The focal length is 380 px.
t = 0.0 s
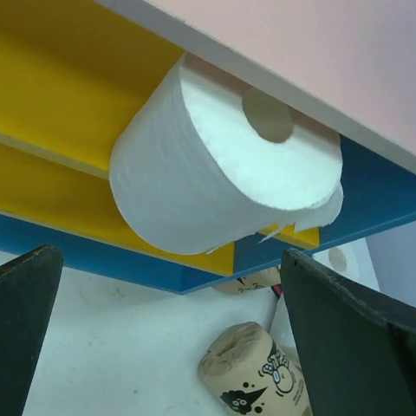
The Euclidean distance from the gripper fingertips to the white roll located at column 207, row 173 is 4.9 cm.
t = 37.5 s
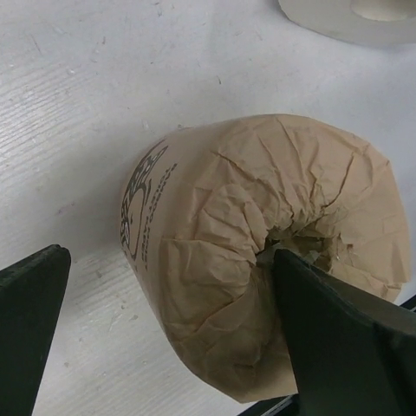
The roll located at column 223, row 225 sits 4.1 cm from the gripper's fingertips.
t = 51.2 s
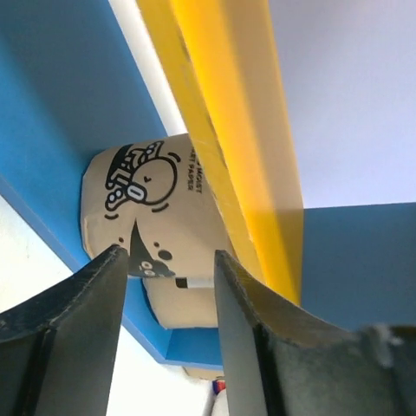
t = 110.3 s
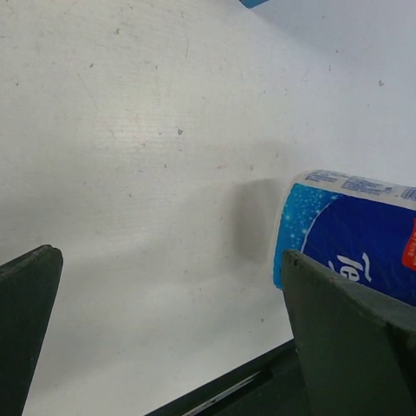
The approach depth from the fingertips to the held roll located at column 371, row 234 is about 6.2 cm.
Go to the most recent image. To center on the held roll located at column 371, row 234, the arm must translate right.
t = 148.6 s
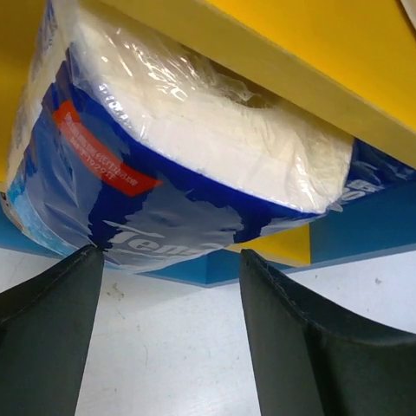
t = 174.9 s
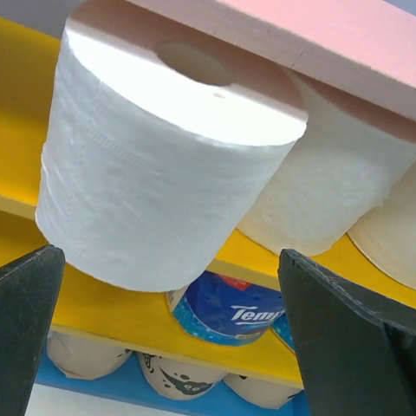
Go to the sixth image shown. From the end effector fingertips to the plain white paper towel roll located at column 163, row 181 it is 3.0 cm.
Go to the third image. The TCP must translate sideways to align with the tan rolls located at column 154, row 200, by 1.4 cm to the left.
